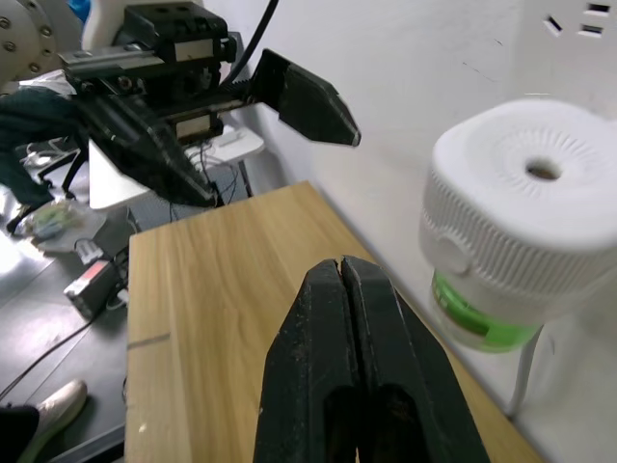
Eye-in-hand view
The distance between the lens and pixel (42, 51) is 208 millimeters.
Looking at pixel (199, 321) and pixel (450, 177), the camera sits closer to pixel (450, 177).
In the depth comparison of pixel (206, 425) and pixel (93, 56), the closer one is pixel (93, 56).
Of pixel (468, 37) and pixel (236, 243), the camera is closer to pixel (468, 37).
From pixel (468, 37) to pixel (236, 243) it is 388 millimeters.
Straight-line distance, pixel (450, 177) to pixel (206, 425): 311 millimeters.
